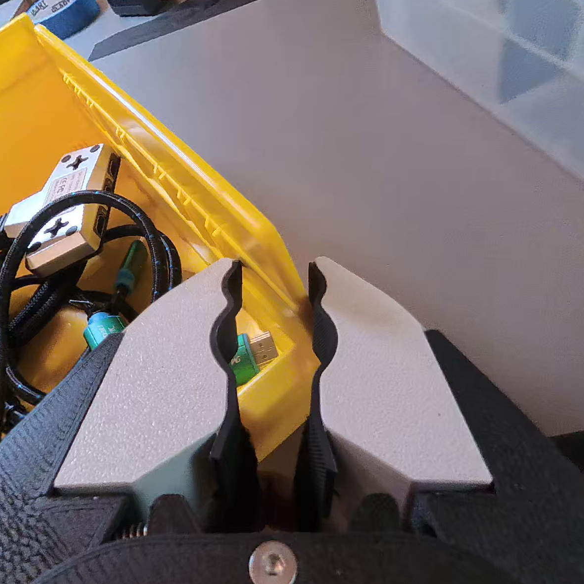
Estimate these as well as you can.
**Question:** Depth estimate for the spot at (x=293, y=441), please.
[A] 0.171 m
[B] 0.081 m
[C] 0.038 m
**Answer:** A

**Question:** Which is the closer of the two, the spot at (x=50, y=140) or the spot at (x=283, y=433)?
[A] the spot at (x=283, y=433)
[B] the spot at (x=50, y=140)
**Answer:** A

**Question:** What's nearer the camera in this picture, the spot at (x=269, y=279) or the spot at (x=356, y=471)?
[A] the spot at (x=269, y=279)
[B] the spot at (x=356, y=471)
**Answer:** B

**Question:** What is the direct line distance between the spot at (x=356, y=471) and the spot at (x=50, y=140)?
[A] 0.327 m
[B] 0.076 m
[C] 0.158 m
**Answer:** A

**Question:** Along the viewing direction, how far away is the spot at (x=124, y=475)?
[A] 0.063 m
[B] 0.037 m
[C] 0.021 m
**Answer:** A

